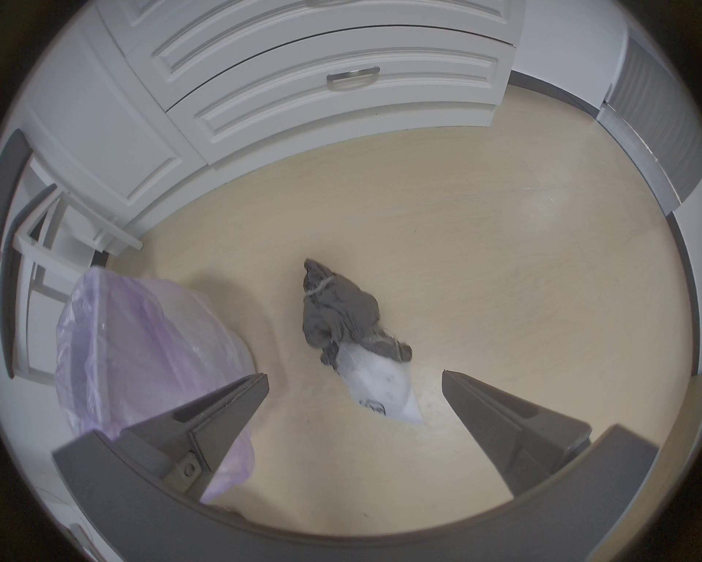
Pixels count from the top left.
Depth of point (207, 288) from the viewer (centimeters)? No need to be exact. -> 35
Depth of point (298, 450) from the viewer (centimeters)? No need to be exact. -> 22
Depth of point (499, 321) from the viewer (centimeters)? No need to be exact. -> 24
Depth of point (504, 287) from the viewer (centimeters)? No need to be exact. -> 26
